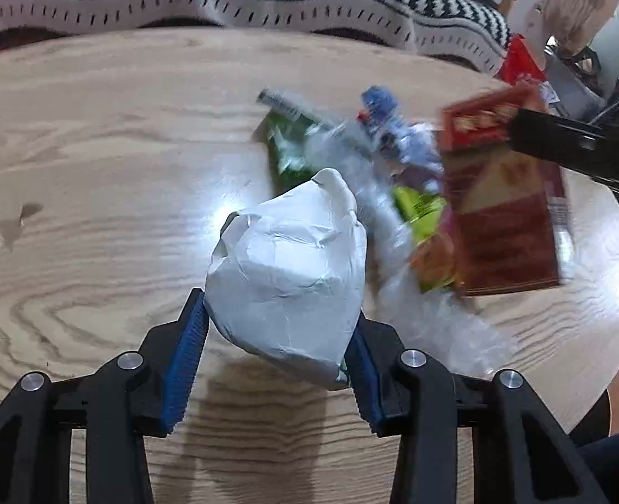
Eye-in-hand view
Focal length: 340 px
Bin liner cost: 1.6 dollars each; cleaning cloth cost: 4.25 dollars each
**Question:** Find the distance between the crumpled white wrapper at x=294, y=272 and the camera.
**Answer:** Maybe 3.9 inches.

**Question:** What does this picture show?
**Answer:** A black and blue gripper holds a crumpled white piece of paper above a wooden table with a pile of colourful wrappers and a red packet on it.

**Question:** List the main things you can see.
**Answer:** Gripper, crumpled paper, wrappers, red packet, table, patterned fabric

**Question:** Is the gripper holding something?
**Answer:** Yes, there is something held between its fingers.

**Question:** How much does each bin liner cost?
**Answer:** 1.6 dollars

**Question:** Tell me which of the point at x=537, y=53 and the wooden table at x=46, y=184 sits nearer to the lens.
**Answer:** Looks like the wooden table at x=46, y=184.

